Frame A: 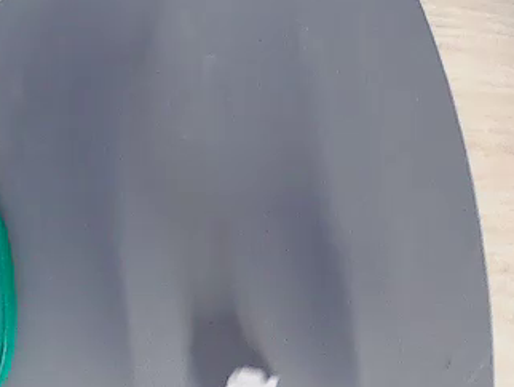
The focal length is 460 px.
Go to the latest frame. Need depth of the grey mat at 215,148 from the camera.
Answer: The grey mat at 215,148 sits about 5.0 inches away.
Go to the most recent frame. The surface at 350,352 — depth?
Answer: I'd say 4.4 inches.
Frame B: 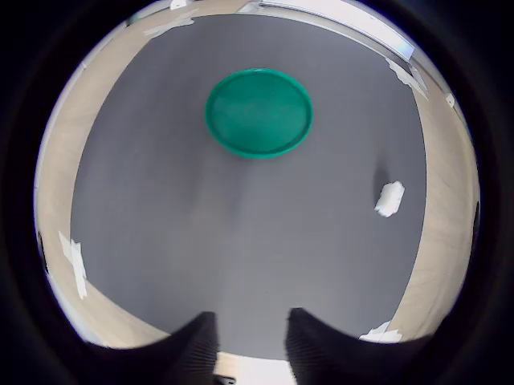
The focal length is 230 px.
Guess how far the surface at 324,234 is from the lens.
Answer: Somewhere near 6.5 inches.
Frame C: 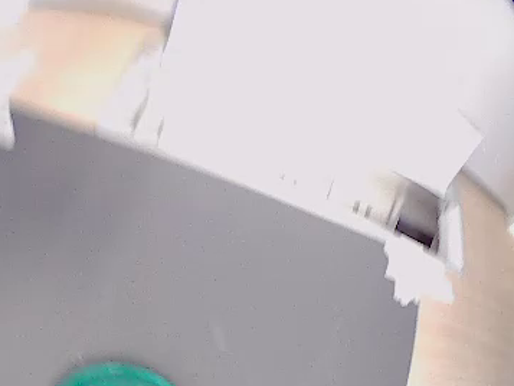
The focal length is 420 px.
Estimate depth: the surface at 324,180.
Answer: 14.1 inches or so.
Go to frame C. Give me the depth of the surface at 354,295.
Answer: Approximately 10.7 inches.
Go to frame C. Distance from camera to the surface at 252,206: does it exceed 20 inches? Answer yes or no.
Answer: No.
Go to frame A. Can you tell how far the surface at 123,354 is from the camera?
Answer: Maybe 4.7 inches.
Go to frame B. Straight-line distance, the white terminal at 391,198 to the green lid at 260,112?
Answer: Best guess: 5.0 inches.
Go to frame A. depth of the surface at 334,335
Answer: 4.5 inches.
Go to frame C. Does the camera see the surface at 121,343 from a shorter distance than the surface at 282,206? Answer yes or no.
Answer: Yes.
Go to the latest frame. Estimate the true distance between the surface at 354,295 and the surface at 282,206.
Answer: Estimated: 3.3 inches.
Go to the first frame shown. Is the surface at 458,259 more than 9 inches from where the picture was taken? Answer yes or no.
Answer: No.
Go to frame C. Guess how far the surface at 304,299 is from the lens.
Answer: The surface at 304,299 sits about 10.2 inches away.
